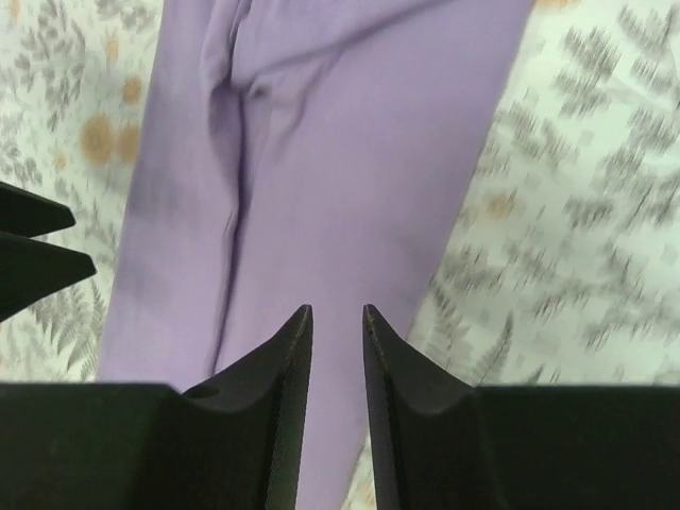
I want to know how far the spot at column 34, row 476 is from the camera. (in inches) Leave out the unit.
1.2
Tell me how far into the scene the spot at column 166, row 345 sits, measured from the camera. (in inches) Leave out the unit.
12.2
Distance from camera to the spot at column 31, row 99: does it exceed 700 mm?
No
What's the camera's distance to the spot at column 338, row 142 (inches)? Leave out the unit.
8.8
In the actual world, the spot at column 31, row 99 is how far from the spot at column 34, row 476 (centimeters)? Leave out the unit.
44.0
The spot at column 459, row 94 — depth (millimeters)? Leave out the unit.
195
